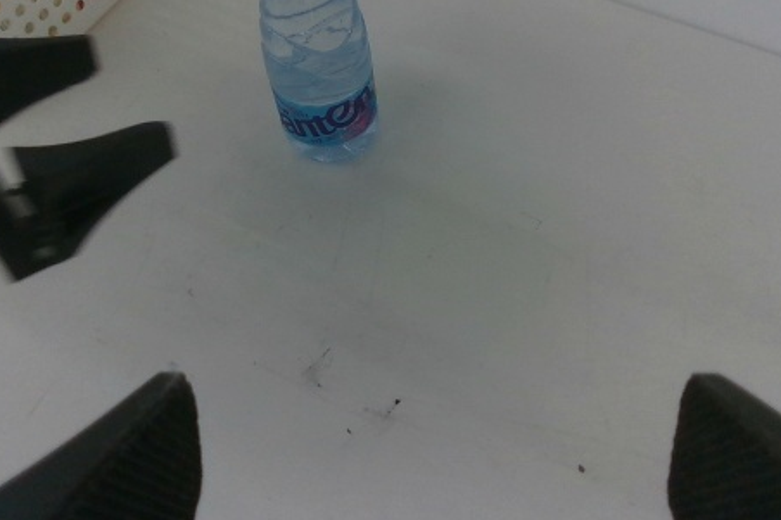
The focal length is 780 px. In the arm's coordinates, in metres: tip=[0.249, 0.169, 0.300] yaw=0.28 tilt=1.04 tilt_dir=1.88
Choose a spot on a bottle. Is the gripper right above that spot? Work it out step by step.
Bottle: at (318, 54)
Going straight down, the gripper lands: below the image
Gap right in the image ≈ -0.057 m
Gap up in the image ≈ 0.316 m
Image right, in the arm's axes = (cos(yaw), sin(yaw)) = (cos(0.28), sin(0.28)) = (0.961, 0.276)
Image up, in the arm's axes = (-sin(yaw), cos(yaw)) = (-0.276, 0.961)
Move = gap right * image right + gap up * image up = -0.057 * (0.961, 0.276) + 0.316 * (-0.276, 0.961) = (-0.142, 0.288) m
Goal = tip + move = (0.249, 0.169) + (-0.142, 0.288) = (0.107, 0.457) m
Length of the move = sqrt((-0.142)^2 + 0.288^2) = 0.321 m
Lined up (within 0.02 m)? 0.321 >= 0.02, so no
